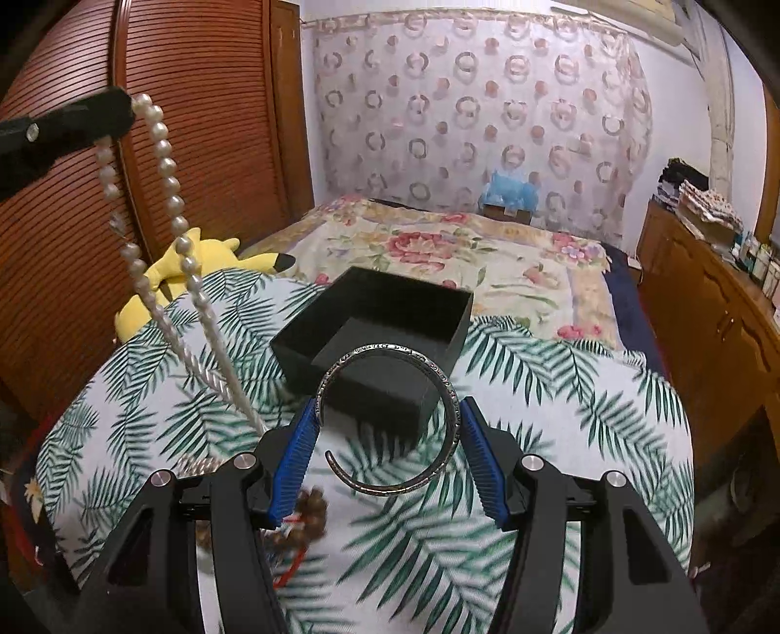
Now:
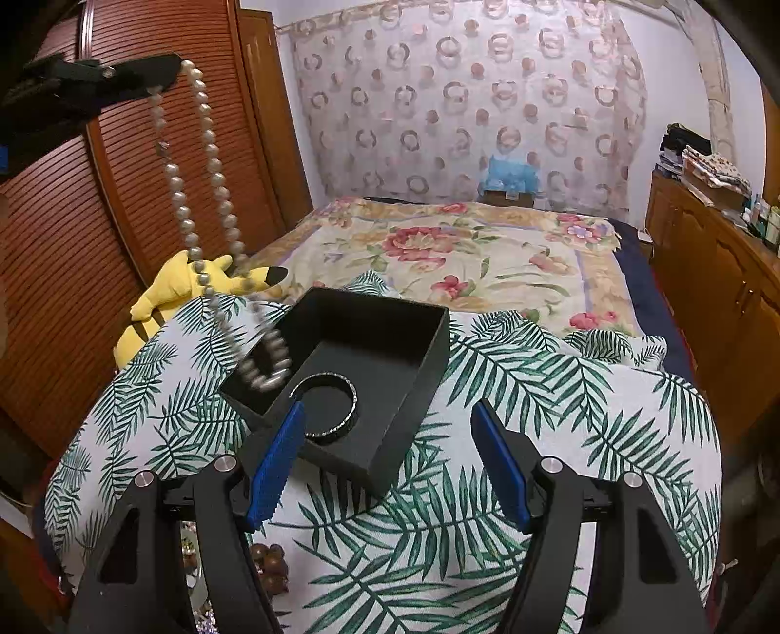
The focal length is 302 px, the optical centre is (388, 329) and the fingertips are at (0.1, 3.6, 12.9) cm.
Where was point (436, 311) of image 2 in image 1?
[464, 295]
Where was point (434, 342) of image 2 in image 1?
[462, 320]
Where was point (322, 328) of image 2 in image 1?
[354, 306]
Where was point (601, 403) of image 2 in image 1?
[589, 384]
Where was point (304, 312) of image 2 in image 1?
[343, 288]
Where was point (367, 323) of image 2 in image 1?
[399, 302]
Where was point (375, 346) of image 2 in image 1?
[404, 323]
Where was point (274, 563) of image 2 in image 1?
[316, 502]
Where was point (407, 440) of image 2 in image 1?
[435, 398]
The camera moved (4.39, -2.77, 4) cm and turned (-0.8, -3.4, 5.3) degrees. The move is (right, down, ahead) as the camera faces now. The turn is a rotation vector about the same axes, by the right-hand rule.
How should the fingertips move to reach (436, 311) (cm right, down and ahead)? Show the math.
In image 1: (464, 295)
Lens distortion: small
With the camera's turn undone = (464, 295) rotated by (0.8, 3.4, -5.3) degrees = (480, 282)
Disparity in x = 480 - 436 = 44 px
Pixels from centre = 480 - 388 = 92 px
Depth = (focal length * move right - pixels from centre * move ahead) / disparity = (302 * 4.39 - 92 * 4) / 44 = (1325.78 - 368) / 44 = 957.78 / 44 = 21.8 cm
Right of the camera = (x - centre x) * depth / focal length = (436 - 388) * 21.8 / 302 = 3.5 cm
Down from the camera = (y - centre y) * depth / focal length = (311 - 329) * 21.8 / 302 = -1.3 cm
Offset = (right, down, depth) - fingertips = (3.5, -1.3, 21.8) - (0.1, 3.6, 12.9) = (3.4, -4.9, 8.9) cm
Between the fingers? no
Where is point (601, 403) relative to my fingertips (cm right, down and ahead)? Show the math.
In image 1: (589, 384)
Lens distortion: too large to triangulate
Estimated depth: about 18.8 cm
Right of the camera: about 16.8 cm
Down from the camera: about 5.9 cm
Offset = (right, down, depth) - fingertips = (16.8, 5.9, 18.8) - (0.1, 3.6, 12.9) = (16.7, 2.3, 5.9) cm
Between the fingers? no
